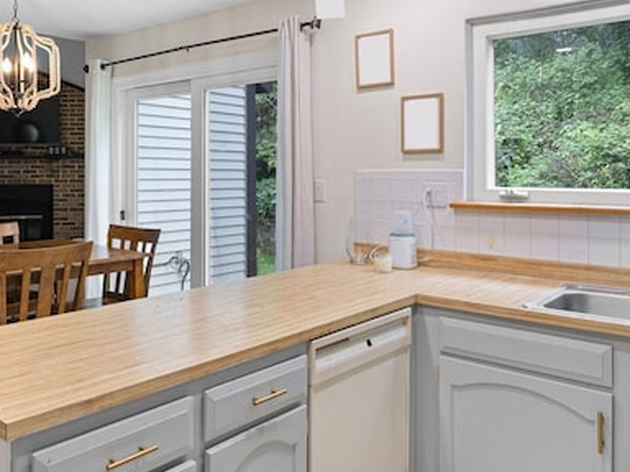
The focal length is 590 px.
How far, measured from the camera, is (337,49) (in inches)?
125

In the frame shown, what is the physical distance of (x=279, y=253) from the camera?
136 inches

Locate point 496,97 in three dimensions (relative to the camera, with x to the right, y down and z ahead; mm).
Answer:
(822, -643, 2797)

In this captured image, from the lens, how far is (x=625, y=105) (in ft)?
8.19

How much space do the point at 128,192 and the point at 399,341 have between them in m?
3.11

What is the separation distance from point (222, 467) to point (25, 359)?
0.53 m

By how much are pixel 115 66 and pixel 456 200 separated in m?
3.04

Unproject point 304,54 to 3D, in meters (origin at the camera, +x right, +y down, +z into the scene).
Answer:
(-0.06, -1.01, 3.23)

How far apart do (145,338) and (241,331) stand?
266mm

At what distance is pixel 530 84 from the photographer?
8.89 feet

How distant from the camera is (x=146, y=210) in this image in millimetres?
4562

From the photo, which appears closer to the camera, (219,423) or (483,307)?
(219,423)

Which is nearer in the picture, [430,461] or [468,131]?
[430,461]

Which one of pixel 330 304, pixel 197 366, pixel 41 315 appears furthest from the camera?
pixel 41 315

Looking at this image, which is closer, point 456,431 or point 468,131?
point 456,431

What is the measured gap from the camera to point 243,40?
3628mm

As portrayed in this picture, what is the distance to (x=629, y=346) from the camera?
6.25 ft

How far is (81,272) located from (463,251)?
179cm

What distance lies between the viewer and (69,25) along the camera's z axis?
13.6 ft

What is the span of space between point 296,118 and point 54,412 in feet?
7.92

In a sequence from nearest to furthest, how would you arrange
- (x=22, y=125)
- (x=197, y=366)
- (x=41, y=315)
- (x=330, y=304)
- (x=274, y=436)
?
(x=197, y=366), (x=274, y=436), (x=330, y=304), (x=41, y=315), (x=22, y=125)

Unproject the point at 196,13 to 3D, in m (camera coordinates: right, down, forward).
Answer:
(-0.81, -1.51, 3.85)

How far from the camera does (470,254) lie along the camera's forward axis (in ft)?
9.19
